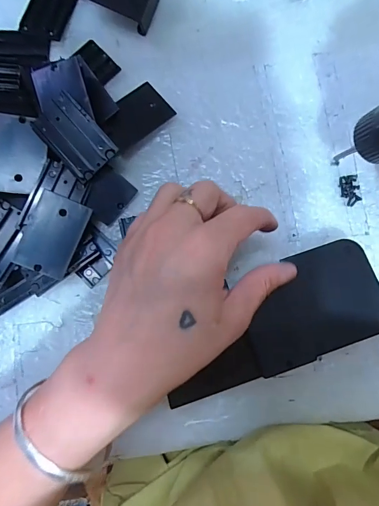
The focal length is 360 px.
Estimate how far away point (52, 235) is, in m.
0.251
